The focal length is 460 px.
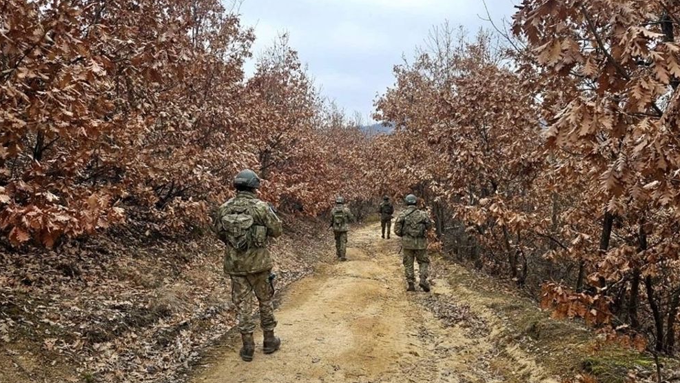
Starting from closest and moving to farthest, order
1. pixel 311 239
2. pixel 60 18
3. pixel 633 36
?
pixel 633 36
pixel 60 18
pixel 311 239

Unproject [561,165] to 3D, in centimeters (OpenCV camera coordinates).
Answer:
(346, -40, 710)

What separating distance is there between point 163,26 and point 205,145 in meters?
5.34

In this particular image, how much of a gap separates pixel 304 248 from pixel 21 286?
14.5m

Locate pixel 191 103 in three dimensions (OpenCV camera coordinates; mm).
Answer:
(-4276, -2537, 13484)

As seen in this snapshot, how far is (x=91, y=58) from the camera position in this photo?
510 centimetres

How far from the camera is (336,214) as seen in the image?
17784mm

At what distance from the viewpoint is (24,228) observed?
413 cm

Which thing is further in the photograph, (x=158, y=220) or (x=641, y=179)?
(x=158, y=220)

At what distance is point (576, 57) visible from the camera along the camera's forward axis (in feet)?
10.9

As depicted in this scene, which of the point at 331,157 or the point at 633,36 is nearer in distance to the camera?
the point at 633,36

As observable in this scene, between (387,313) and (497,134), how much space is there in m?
6.49

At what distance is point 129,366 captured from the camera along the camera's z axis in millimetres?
6905

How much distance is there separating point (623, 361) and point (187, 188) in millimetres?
11251

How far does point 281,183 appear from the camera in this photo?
66.4 feet

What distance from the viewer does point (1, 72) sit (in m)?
4.98

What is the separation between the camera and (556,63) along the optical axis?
354 cm

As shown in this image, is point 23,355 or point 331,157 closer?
point 23,355

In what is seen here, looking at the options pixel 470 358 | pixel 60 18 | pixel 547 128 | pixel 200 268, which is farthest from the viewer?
pixel 200 268

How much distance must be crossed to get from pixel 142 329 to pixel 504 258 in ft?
45.1

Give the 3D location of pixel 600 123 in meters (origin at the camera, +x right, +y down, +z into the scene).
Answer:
(1.78, -0.46, 3.10)

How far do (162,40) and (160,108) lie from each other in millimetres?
5282

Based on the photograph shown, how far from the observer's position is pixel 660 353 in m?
6.22
